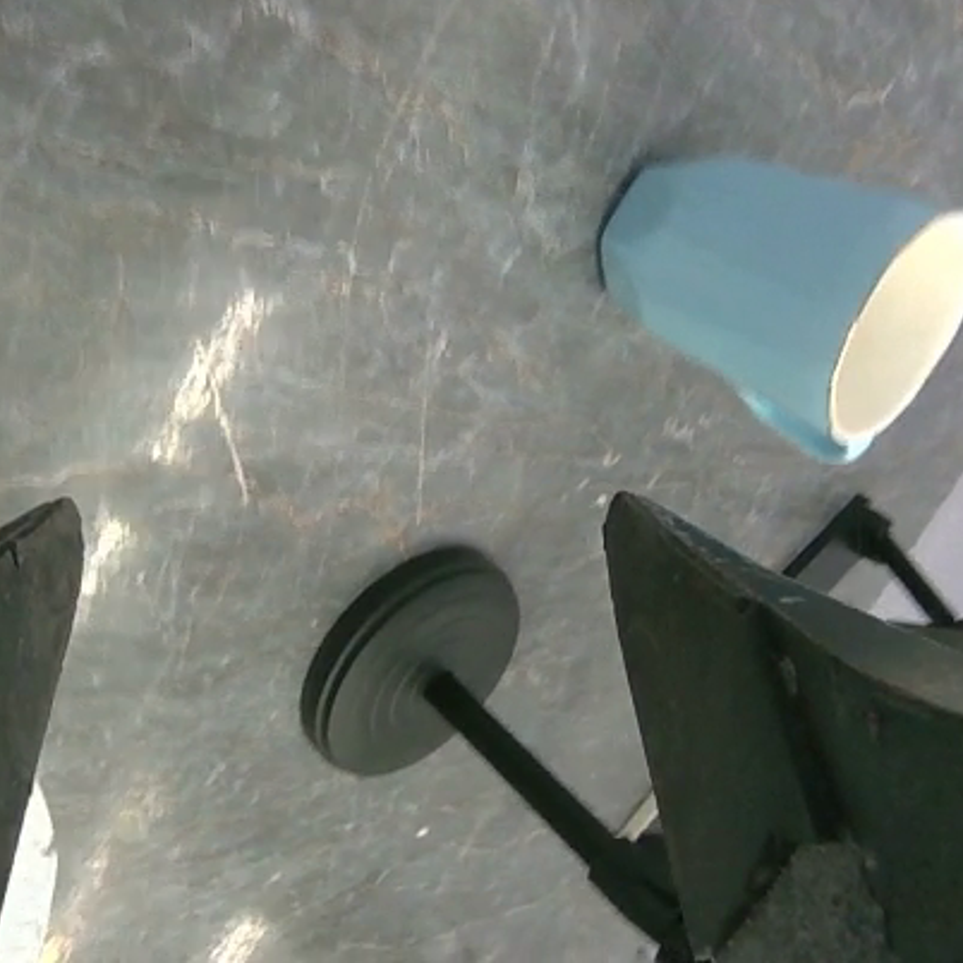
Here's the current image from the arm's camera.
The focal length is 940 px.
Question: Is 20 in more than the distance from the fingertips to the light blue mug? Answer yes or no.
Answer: Yes.

